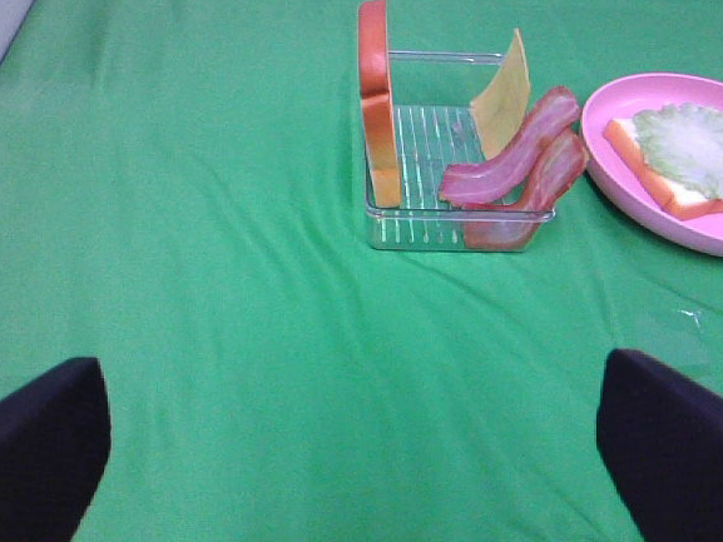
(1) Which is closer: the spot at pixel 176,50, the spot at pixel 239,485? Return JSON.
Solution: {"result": "spot at pixel 239,485"}
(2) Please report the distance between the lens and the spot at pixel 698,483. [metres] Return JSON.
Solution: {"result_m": 0.094}
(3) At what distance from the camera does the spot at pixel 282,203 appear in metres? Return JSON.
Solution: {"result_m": 0.484}
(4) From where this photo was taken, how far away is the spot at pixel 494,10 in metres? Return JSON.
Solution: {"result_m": 0.678}
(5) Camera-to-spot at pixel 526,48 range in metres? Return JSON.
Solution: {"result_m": 0.637}
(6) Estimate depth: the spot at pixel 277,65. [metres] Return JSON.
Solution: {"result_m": 0.592}
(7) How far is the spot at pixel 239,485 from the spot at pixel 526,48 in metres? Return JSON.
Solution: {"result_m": 0.511}
